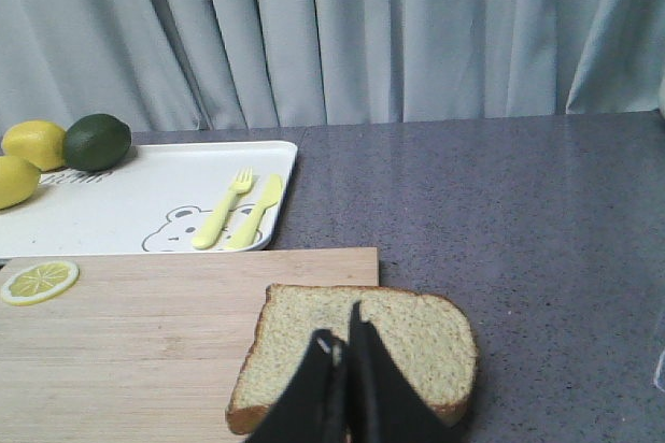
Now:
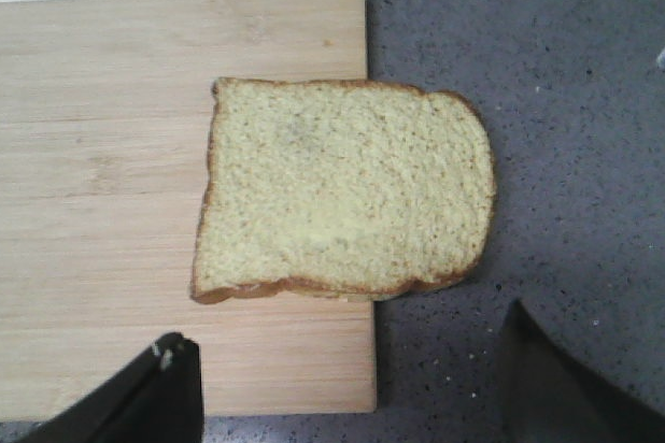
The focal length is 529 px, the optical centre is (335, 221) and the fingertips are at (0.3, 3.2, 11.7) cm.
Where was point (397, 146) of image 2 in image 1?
[399, 323]
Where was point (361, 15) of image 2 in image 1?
[374, 263]
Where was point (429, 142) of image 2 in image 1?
[424, 321]
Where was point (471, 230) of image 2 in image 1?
[460, 378]
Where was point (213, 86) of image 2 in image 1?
[267, 288]
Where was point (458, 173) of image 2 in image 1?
[447, 341]
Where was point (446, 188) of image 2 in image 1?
[437, 349]
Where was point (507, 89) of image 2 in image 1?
[486, 313]
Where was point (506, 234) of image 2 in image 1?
[496, 406]
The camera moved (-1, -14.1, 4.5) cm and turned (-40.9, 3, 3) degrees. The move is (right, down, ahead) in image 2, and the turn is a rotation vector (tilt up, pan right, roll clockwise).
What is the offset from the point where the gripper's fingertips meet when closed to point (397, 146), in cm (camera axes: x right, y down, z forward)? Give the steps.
In image 1: (399, 323)
Lens distortion: small
Without the rotation = (399, 323) rotated by (40.9, -3, -3) degrees = (371, -87)
Disparity in y = -87 − 146 = -233 px
Pixels from centre = -87 − 221 = -308 px
Depth = (focal length × move down − pixels from centre × move ahead) ÷ disparity = (529 × (-14.1) − (-308) × 4.5) ÷ (-233) = (-7458.9 − (-1386)) ÷ (-233) = -6072.9 ÷ (-233) = 26.1 cm
Right of the camera = (x − centre x) × depth ÷ focal length = (397 − 335) × 26.1 ÷ 529 = 3.1 cm
Down from the camera = (y − centre y) × depth ÷ focal length = (146 − 221) × 26.1 ÷ 529 = -3.7 cm
From the fingertips = (right, down, depth) − fingertips = (3.1, -3.7, 26.1) − (0.3, 3.2, 11.7) = (2.8, -6.9, 14.4) cm
Between the fingers? no
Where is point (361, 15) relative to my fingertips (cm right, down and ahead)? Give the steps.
In image 1: (374, 263)
Lens distortion: small
Without the rotation = (374, 263) rotated by (40.9, -3, -3) degrees = (342, -170)
Disparity in y = -170 − 15 = -185 px
Pixels from centre = -170 − 221 = -391 px
Depth = (focal length × move down − pixels from centre × move ahead) ÷ disparity = (529 × (-14.1) − (-391) × 4.5) ÷ (-185) = (-7458.9 − (-1759.5)) ÷ (-185) = -5699.4 ÷ (-185) = 30.8 cm
Right of the camera = (x − centre x) × depth ÷ focal length = (361 − 335) × 30.8 ÷ 529 = 1.5 cm
Down from the camera = (y − centre y) × depth ÷ focal length = (15 − 221) × 30.8 ÷ 529 = -12.0 cm
From the fingertips = (right, down, depth) − fingertips = (1.5, -12.0, 30.8) − (0.3, 3.2, 11.7) = (1.2, -15.2, 19.1) cm
Between the fingers? no
